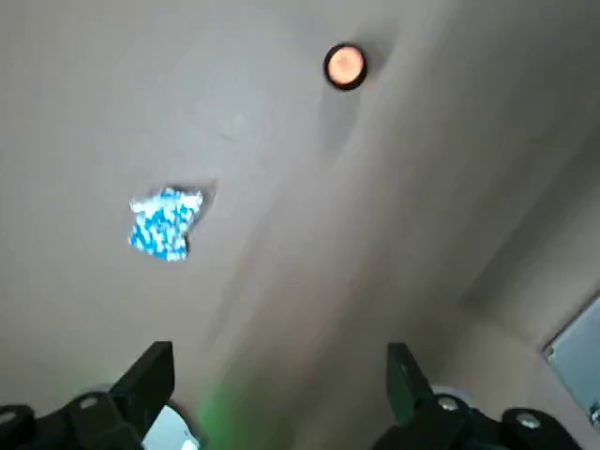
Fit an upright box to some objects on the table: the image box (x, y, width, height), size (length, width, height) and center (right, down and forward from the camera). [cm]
1. blue and white packet: [129, 188, 76, 74]; [11.5, 8.8, 2.1]; [-18.6, -1.0, 50.5] cm

